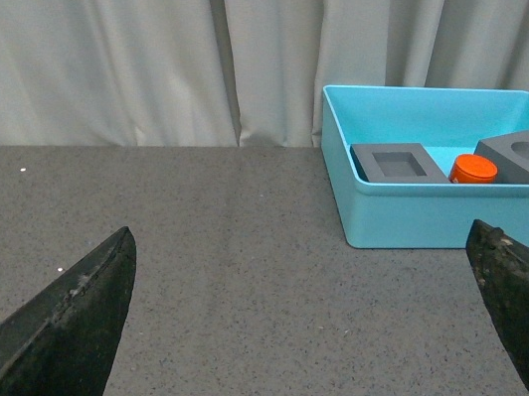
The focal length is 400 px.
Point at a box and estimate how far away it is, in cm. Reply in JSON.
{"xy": [384, 214], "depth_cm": 42.0}
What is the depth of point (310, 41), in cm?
56.5
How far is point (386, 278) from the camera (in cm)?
42.4
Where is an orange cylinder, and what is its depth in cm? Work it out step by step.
Location: (472, 168)
Edges: (451, 168), (496, 168)
Span in the image = 496 - 451 = 45 px
True span ≈ 5.1 cm
Depth = focal length * true span / span in the image = 400 * 5.1 / 45 = 45.3 cm
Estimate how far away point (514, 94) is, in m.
0.603
